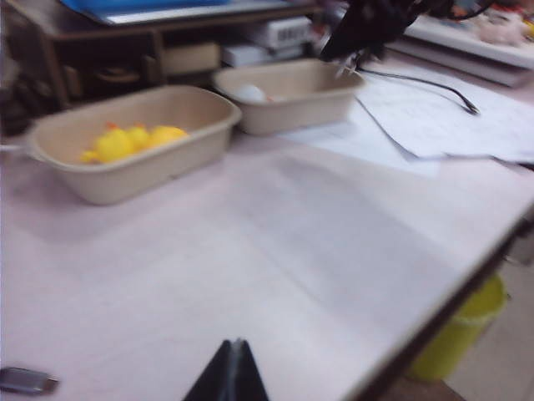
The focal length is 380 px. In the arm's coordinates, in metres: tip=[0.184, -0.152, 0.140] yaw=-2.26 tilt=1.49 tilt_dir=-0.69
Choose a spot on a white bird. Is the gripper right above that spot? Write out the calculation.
White bird: at (250, 93)
Where the gripper would land: below the picture
Gap right in the picture ≈ -0.021 m
Gap up in the picture ≈ 0.387 m
Picture right, in the arm's axes = (cos(yaw), sin(yaw)) = (cos(-2.26), sin(-2.26)) = (-0.636, -0.772)
Picture up, in the arm's axes = (-sin(yaw), cos(yaw)) = (0.772, -0.636)
Move = gap right × picture right + gap up × picture up = -0.021 × (-0.636, -0.772) + 0.387 × (0.772, -0.636) = (0.312, -0.230) m
Goal = tip + move = (0.184, -0.152) + (0.312, -0.230) = (0.496, -0.382) m
Distance to move = √(0.312² + (-0.230)²) = 0.388 m
Lined up (within 0.02 m)? 0.388 ≥ 0.02, so no
